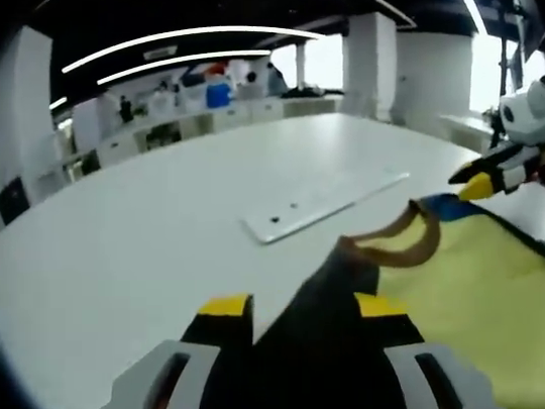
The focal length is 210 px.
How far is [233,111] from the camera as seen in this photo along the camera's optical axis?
6.470ft

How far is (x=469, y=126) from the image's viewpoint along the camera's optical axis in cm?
119.7

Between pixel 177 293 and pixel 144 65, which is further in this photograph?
pixel 144 65

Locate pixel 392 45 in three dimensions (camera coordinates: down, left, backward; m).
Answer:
(-3.289, -2.306, -2.973)

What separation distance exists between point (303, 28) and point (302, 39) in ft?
1.596

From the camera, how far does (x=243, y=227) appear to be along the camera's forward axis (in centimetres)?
23.6

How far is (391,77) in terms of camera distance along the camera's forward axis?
3.299 meters

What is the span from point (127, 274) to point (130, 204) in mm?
175

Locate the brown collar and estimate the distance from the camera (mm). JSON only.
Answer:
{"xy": [403, 243], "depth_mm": 176}

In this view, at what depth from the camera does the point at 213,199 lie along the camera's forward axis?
0.981ft

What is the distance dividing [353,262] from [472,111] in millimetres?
4689

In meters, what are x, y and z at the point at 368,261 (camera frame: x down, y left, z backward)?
(0.048, -0.080, -0.163)

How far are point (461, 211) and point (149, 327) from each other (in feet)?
1.159

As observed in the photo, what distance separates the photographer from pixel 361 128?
25.65 inches

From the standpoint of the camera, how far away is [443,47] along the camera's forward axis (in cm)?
235.0

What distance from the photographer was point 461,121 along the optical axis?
1.352 metres

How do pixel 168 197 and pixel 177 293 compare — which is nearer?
pixel 177 293

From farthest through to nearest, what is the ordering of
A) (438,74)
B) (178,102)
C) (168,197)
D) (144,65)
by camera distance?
(144,65) > (438,74) > (178,102) > (168,197)
